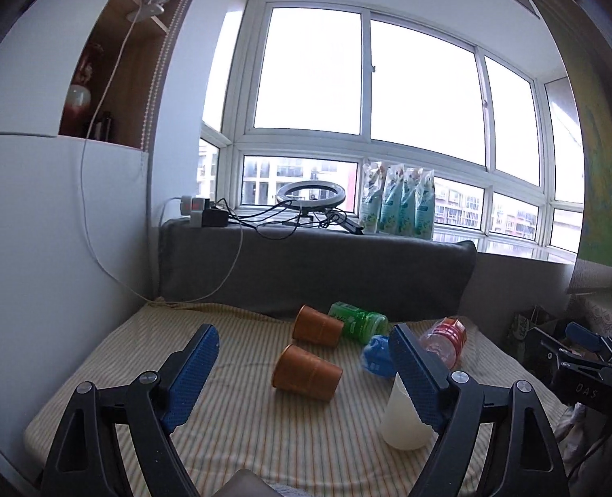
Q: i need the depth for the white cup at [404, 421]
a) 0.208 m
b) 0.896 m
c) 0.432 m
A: a) 0.208 m
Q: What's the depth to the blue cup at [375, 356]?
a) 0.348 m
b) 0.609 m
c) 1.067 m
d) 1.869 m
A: a) 0.348 m
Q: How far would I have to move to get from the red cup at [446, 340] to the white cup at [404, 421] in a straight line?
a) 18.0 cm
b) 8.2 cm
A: a) 18.0 cm
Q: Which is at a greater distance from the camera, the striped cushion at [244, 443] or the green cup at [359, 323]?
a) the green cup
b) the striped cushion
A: a) the green cup
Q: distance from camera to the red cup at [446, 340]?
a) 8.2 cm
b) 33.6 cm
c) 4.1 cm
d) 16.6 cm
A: b) 33.6 cm
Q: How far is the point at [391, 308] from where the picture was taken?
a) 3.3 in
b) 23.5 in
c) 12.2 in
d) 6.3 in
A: b) 23.5 in
